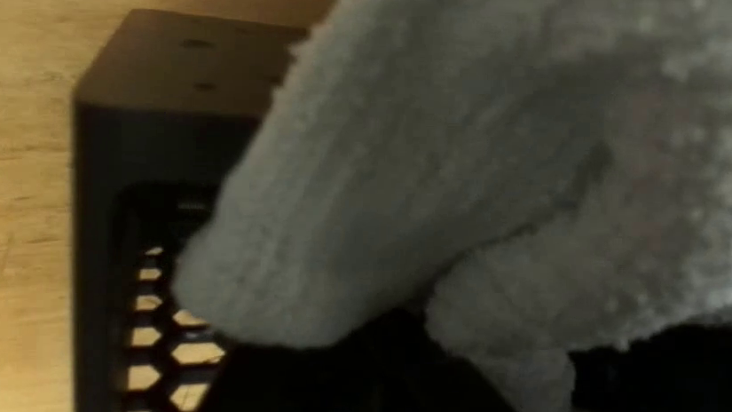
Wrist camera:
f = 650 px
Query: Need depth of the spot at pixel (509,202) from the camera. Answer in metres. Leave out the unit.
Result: 0.092
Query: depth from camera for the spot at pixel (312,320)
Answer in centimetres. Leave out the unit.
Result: 10.3
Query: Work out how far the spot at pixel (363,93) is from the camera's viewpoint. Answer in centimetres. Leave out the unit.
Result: 8.2
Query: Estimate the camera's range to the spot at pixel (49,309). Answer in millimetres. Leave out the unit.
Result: 236
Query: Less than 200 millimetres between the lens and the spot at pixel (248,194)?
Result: Yes.
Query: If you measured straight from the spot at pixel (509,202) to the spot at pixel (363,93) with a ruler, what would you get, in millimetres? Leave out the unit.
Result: 27
